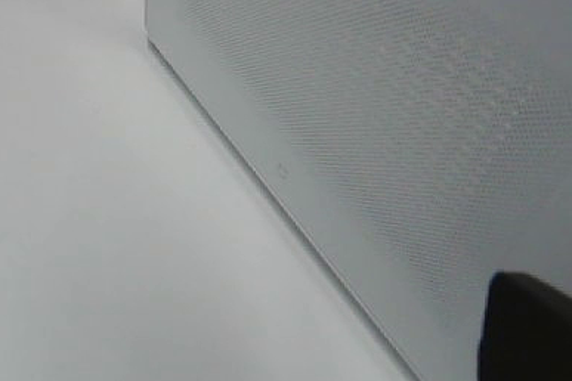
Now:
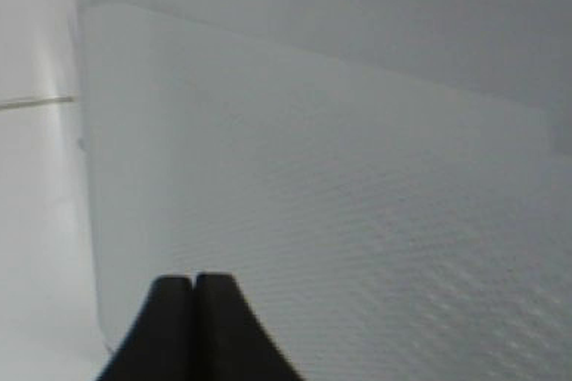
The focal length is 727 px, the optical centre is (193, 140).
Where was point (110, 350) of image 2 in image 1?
[148, 46]
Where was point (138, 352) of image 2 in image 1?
on the gripper
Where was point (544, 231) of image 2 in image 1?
out of view
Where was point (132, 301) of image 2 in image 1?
out of view
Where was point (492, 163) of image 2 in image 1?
out of view
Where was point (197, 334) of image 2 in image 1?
on the gripper
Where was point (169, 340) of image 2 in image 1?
on the gripper
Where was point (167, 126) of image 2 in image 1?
out of view
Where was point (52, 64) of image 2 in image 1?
out of view
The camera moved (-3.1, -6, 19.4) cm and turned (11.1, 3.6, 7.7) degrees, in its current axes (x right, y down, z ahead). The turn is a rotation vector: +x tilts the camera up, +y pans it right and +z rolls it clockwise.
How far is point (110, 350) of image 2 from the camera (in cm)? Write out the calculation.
Same point in image 1: (148, 46)
Lens distortion: small
Corrected for the turn = (148, 46) rotated by (-11.1, -3.6, -7.7) degrees = (100, 197)
Parallax in y = 197 − 350 = -153 px
Pixels from centre = 197 − 140 = 57 px
Depth = (focal length × move down − pixels from centre × move ahead) / parallax = (727 × (-6) − 57 × 19.4) / (-153) = (-4362 − 1105.8) / (-153) = -5467.8 / (-153) = 35.7 cm
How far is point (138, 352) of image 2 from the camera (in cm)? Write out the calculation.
Same point in image 1: it moves with the camera, so can't triangulate
Estimated depth ≈ 9.1 cm
